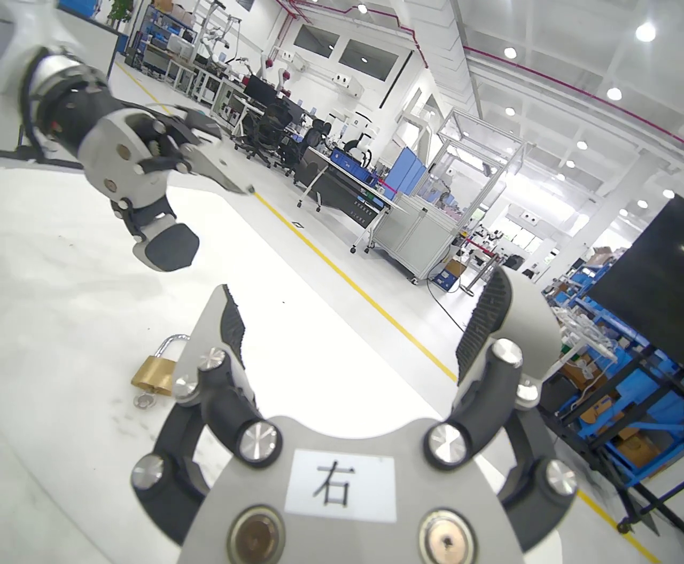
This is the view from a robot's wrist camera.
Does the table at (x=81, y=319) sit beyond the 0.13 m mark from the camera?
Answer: yes
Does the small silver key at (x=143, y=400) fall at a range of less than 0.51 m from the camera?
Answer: yes
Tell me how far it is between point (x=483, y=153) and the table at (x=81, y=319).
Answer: about 3.41 m
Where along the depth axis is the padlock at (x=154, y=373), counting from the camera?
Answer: about 0.24 m
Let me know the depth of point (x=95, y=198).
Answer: about 0.42 m
